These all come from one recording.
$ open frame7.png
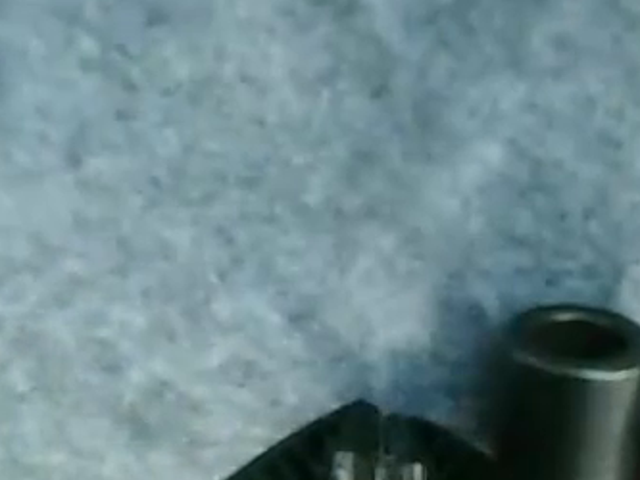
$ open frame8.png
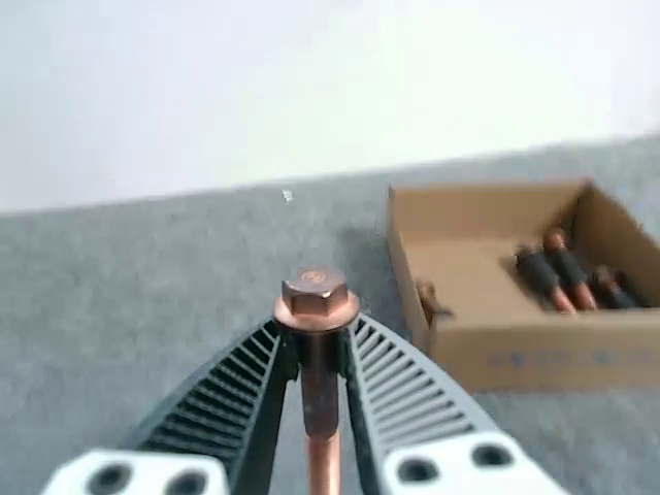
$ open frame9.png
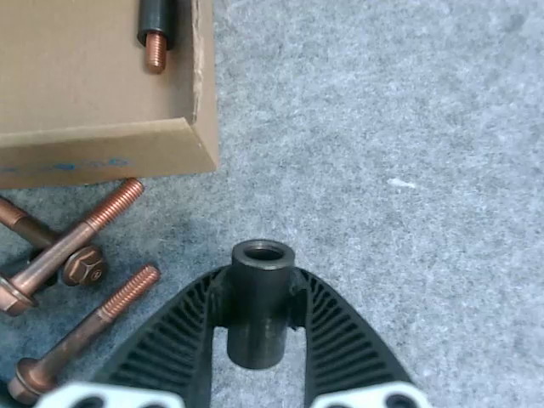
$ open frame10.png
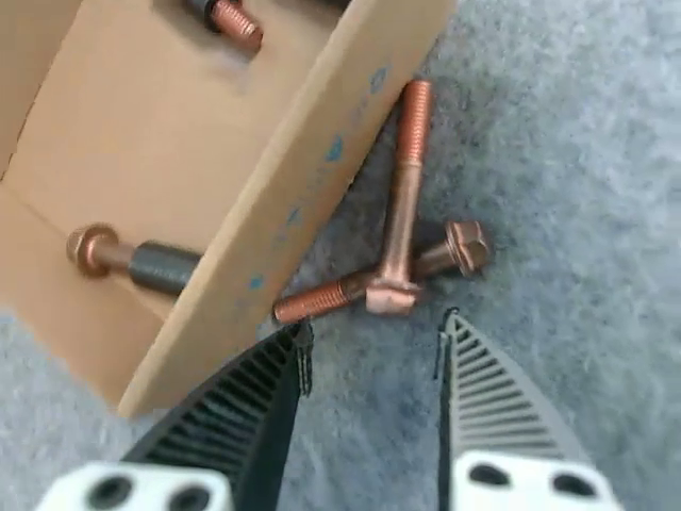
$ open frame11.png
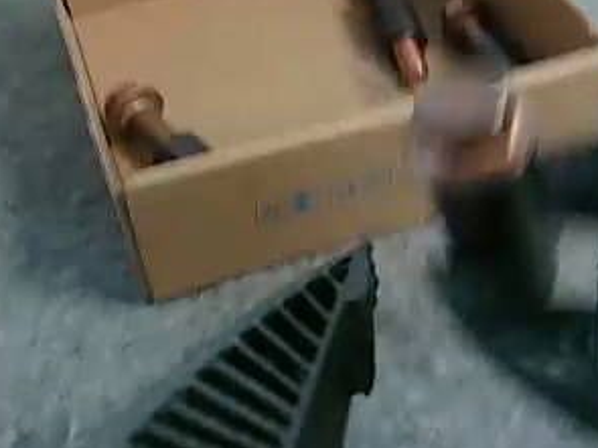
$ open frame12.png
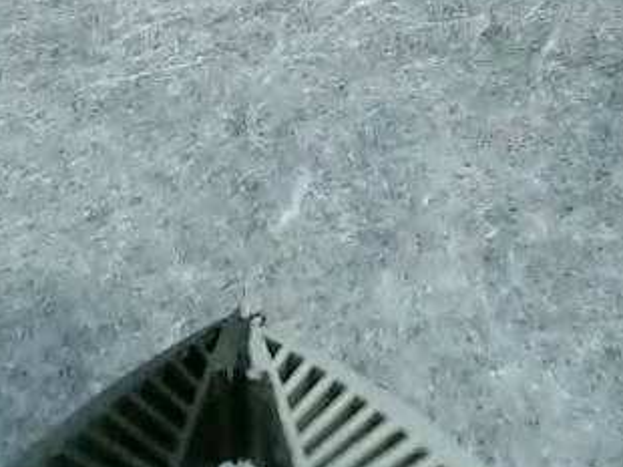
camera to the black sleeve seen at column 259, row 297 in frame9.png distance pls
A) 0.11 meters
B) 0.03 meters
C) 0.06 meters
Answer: A)
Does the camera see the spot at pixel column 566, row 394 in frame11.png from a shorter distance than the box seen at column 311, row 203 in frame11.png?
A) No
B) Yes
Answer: B)
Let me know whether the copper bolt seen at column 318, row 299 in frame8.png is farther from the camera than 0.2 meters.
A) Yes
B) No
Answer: B)
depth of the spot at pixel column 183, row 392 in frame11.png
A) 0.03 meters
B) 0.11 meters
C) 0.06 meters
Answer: B)
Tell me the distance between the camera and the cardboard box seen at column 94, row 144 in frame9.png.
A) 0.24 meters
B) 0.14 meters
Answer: B)
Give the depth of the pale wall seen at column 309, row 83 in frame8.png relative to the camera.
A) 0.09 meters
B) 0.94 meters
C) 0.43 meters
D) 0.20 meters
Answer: C)
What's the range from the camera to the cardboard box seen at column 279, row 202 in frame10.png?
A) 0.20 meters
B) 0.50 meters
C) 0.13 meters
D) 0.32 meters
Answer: C)
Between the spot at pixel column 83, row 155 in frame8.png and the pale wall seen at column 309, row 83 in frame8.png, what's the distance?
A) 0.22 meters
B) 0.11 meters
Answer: A)
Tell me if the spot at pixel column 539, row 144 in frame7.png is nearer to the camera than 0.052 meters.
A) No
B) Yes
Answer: A)
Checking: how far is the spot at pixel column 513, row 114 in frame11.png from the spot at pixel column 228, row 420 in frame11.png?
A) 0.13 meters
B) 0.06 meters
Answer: B)
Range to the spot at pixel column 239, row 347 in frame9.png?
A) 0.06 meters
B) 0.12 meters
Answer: B)
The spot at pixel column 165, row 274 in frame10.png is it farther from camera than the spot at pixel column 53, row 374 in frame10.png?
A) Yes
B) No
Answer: B)
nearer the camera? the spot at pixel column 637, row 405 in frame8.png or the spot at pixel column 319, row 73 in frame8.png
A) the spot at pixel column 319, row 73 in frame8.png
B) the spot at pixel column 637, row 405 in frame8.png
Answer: B)
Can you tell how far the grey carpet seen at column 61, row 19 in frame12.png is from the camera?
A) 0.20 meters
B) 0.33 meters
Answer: A)
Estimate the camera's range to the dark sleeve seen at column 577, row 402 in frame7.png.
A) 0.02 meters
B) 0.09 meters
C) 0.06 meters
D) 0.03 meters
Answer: B)
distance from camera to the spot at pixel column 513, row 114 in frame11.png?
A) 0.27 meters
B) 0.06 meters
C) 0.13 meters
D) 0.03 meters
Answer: C)
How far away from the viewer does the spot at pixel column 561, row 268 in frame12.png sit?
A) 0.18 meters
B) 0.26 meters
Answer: A)
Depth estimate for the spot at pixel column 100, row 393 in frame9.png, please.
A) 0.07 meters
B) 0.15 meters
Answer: A)
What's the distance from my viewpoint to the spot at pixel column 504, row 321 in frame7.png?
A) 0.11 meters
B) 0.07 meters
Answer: A)
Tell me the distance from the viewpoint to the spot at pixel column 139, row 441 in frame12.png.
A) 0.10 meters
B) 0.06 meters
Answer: A)
